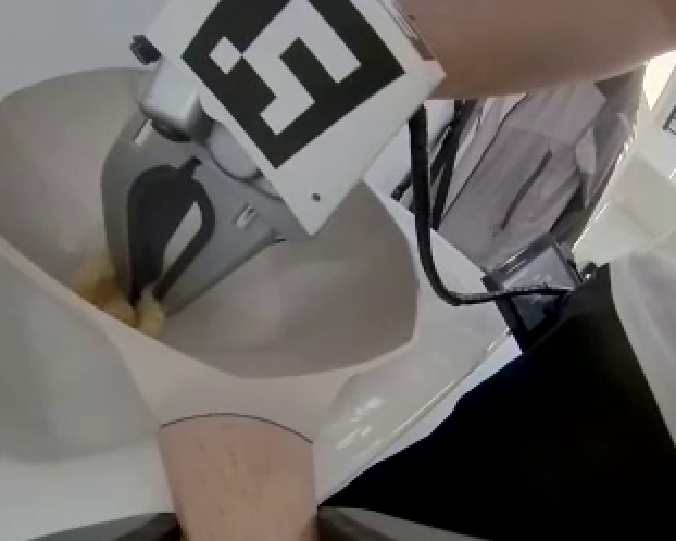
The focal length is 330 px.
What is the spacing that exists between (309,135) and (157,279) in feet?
0.415

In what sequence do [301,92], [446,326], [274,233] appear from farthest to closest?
[446,326]
[274,233]
[301,92]

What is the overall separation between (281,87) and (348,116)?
0.022 meters

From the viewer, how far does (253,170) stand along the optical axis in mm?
129

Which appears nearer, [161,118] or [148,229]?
[161,118]

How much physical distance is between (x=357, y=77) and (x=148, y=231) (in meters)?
0.136

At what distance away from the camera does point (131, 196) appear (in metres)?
0.151

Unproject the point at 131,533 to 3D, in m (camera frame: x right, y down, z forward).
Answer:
(-0.046, 0.061, 0.050)

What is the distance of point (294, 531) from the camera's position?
73 mm

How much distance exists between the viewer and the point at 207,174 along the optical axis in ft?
0.483

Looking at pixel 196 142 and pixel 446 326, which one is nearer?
pixel 196 142

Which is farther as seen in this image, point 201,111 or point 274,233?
point 274,233

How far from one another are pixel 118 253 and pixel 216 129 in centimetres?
10.0

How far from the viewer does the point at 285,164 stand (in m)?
0.111

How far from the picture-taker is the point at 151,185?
0.152 m

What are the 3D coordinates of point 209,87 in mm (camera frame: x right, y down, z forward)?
(-40, -64, 103)

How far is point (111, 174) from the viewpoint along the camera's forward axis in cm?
14.6

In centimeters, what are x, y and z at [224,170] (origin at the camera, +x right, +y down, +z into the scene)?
(-4.5, -4.4, 13.3)

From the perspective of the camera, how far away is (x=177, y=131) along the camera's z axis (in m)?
0.113

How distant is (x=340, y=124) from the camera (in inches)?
3.94

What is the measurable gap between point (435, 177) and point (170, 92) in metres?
0.769

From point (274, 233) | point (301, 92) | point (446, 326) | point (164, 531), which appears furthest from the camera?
point (446, 326)

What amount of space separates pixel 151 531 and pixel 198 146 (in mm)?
144
